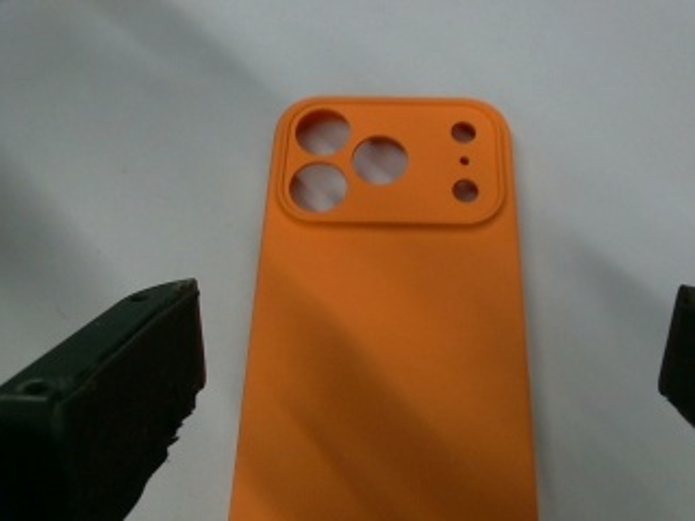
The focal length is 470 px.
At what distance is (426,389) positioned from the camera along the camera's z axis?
0.392ft

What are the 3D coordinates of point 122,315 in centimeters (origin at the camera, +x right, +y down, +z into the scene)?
(-3.4, 0.9, 7.5)

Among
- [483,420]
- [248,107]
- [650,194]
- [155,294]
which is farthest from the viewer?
[248,107]

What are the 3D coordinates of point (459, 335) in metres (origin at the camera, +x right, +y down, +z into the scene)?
(0.030, 0.020, 0.123)

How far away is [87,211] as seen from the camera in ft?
0.525

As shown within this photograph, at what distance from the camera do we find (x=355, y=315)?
0.419 ft

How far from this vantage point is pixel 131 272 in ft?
0.496

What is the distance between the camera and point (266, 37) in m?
0.179

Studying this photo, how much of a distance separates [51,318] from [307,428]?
0.288 feet

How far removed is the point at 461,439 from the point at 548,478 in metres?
0.029

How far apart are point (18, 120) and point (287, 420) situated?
14.6 cm

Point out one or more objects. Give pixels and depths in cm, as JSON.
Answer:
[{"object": "flat orange silicone phone case", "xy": [392, 326], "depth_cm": 12.6}]

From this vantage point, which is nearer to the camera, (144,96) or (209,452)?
(209,452)

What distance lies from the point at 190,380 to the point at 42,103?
14.7 centimetres

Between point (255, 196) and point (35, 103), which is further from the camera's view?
point (35, 103)

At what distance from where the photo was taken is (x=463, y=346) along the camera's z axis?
122 mm

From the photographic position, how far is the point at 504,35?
171 millimetres

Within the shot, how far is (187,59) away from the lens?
179 millimetres
